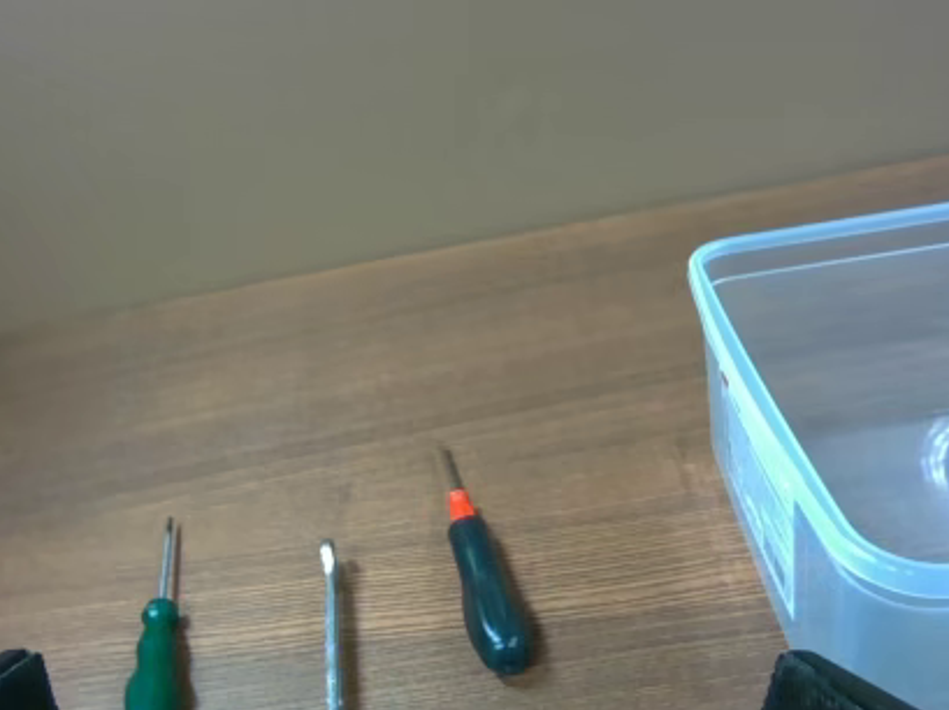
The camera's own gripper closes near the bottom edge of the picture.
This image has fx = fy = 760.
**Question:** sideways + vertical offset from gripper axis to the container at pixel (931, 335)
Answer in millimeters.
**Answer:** Right 217 mm, down 34 mm

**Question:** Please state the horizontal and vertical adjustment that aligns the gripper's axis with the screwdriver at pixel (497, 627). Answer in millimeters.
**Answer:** Right 31 mm, down 118 mm

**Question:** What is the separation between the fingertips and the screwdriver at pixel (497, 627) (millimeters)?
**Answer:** Around 188 mm

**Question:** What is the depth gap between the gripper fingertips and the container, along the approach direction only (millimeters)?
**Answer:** Around 227 mm

